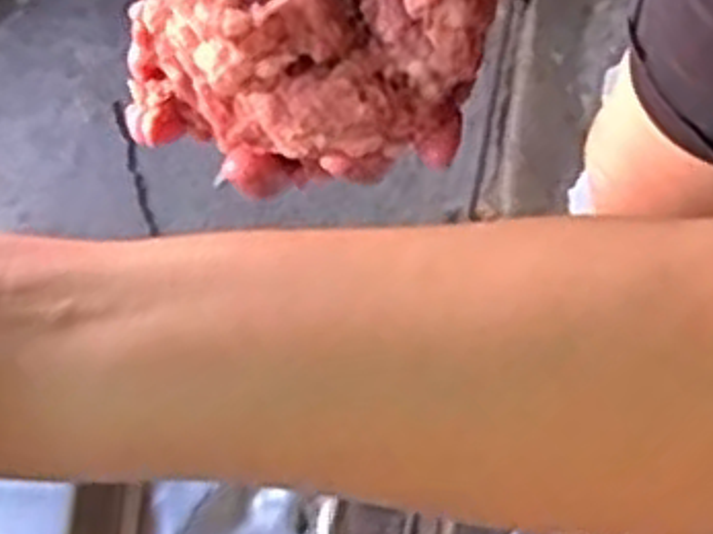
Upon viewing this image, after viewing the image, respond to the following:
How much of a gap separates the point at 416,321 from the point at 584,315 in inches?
1.59

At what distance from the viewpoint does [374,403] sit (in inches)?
11.52

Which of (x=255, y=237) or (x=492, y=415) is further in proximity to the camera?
(x=255, y=237)

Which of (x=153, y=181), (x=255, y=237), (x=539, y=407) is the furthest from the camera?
(x=153, y=181)

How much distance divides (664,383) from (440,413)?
0.054 meters

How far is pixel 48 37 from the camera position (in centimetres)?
150.8

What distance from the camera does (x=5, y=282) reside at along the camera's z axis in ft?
0.973

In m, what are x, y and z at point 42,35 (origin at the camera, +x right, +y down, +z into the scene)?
(-0.378, -0.278, 1.509)

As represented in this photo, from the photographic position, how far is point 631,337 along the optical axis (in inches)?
11.55

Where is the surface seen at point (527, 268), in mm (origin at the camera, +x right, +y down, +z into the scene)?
(42, 0, 305)

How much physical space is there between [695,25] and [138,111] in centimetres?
35.7

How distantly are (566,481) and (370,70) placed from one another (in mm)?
140

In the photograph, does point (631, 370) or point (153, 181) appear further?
point (153, 181)

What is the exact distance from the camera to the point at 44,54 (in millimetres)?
1505

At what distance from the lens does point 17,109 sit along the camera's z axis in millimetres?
1491

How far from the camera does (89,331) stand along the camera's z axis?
0.963 ft

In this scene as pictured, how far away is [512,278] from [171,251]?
0.284 ft

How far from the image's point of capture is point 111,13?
4.953 ft

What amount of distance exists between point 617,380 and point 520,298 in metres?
0.030

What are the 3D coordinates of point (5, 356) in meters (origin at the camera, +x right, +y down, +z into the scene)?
(-0.081, 0.021, 0.288)

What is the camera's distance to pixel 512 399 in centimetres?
29.1

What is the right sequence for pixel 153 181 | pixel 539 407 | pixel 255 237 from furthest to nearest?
pixel 153 181, pixel 255 237, pixel 539 407
